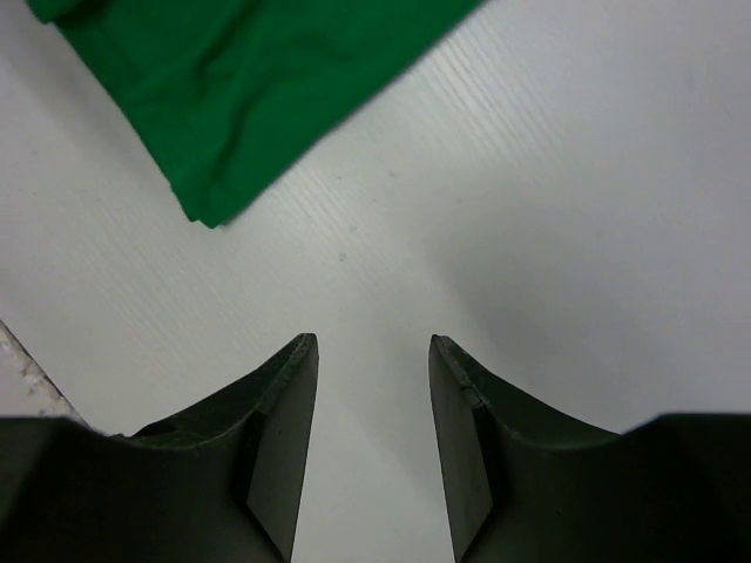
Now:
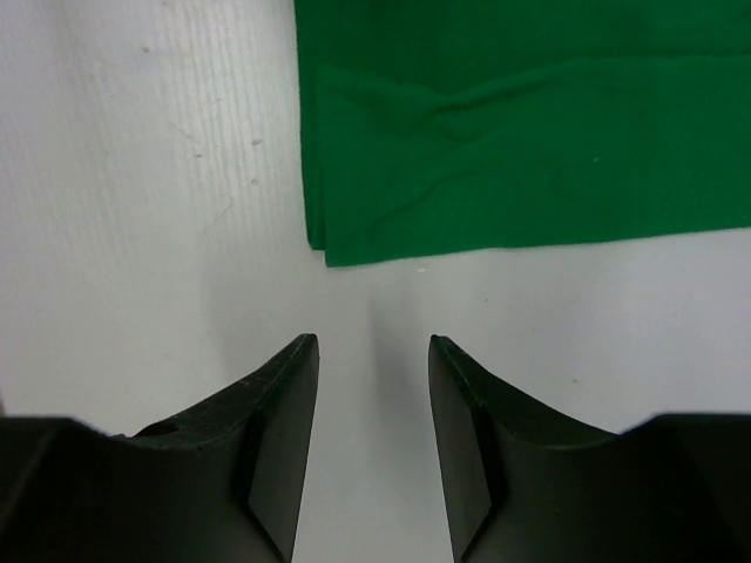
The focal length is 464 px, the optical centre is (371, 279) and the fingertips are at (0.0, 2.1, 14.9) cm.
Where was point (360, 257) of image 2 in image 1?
[225, 207]
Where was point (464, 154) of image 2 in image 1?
[239, 80]
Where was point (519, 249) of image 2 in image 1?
[341, 122]
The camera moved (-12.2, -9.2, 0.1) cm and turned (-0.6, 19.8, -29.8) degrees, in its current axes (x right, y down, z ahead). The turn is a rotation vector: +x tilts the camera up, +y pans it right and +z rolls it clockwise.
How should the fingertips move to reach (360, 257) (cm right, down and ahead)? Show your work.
Match in image 1: (225, 207)
Lens distortion: small
With the camera's turn undone = (225, 207) rotated by (0.6, -19.8, 29.8) degrees = (98, 70)
Disparity in x = 98 - 360 = -262 px
Pixels from centre = 98 - 371 = -273 px
Depth = (focal length * move right - pixels from centre * move ahead) / disparity = (464 * (-12.2) - (-273) * 0.1) / (-262) = (-5660.8 - (-27.3)) / (-262) = -5633.5 / (-262) = 21.5 cm
Right of the camera = (x - centre x) * depth / focal length = (360 - 371) * 21.5 / 464 = -0.5 cm
Down from the camera = (y - centre y) * depth / focal length = (257 - 279) * 21.5 / 464 = -1.0 cm
Offset = (right, down, depth) - fingertips = (-0.5, -1.0, 21.5) - (0.0, 2.1, 14.9) = (-0.5, -3.1, 6.6) cm
If I closed now, would that point be between the fingertips? no
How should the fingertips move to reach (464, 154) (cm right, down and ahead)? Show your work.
Match in image 1: (239, 80)
Lens distortion: small
With the camera's turn undone = (239, 80) rotated by (0.6, -19.8, 29.8) degrees = (191, -40)
Disparity in x = 191 - 464 = -273 px
Pixels from centre = 191 - 371 = -180 px
Depth = (focal length * move right - pixels from centre * move ahead) / disparity = (464 * (-12.2) - (-180) * 0.1) / (-273) = (-5660.8 - (-18)) / (-273) = -5642.8 / (-273) = 20.7 cm
Right of the camera = (x - centre x) * depth / focal length = (464 - 371) * 20.7 / 464 = 4.1 cm
Down from the camera = (y - centre y) * depth / focal length = (154 - 279) * 20.7 / 464 = -5.6 cm
Offset = (right, down, depth) - fingertips = (4.1, -5.6, 20.7) - (0.0, 2.1, 14.9) = (4.1, -7.7, 5.8) cm
If I closed now, would that point be between the fingertips? no
